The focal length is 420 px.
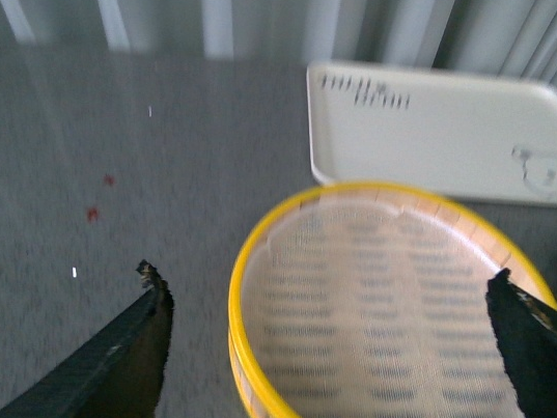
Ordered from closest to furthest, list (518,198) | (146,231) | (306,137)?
1. (146,231)
2. (518,198)
3. (306,137)

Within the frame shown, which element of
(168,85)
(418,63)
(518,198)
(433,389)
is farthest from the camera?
(418,63)

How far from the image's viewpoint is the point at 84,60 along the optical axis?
1.987ft

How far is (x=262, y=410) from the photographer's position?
9.03 inches

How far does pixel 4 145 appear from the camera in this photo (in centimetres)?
45.3

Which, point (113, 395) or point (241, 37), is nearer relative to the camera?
point (113, 395)

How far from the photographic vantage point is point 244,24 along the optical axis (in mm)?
607

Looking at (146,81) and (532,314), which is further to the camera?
(146,81)

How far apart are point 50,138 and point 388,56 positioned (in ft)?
1.65

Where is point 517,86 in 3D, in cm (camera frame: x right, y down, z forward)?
(38.7, -19.9, 65.6)

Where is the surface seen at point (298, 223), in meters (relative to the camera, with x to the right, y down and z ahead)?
(0.016, 0.012, 0.342)

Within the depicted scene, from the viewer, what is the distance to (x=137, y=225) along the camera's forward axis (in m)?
0.39

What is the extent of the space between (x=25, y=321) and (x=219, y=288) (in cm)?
14.7

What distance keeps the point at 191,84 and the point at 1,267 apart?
0.35m

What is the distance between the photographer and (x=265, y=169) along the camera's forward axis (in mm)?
468

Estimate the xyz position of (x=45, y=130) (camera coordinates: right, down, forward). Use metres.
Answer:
(-0.269, -0.091, 0.480)

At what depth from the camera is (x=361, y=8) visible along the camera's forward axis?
59.3cm

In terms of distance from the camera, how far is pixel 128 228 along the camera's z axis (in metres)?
0.39

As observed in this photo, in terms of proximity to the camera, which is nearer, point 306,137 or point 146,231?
point 146,231

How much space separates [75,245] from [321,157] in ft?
0.91

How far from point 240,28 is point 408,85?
27.5 centimetres

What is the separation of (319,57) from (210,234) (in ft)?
1.28

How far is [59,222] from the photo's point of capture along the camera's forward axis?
1.262 ft
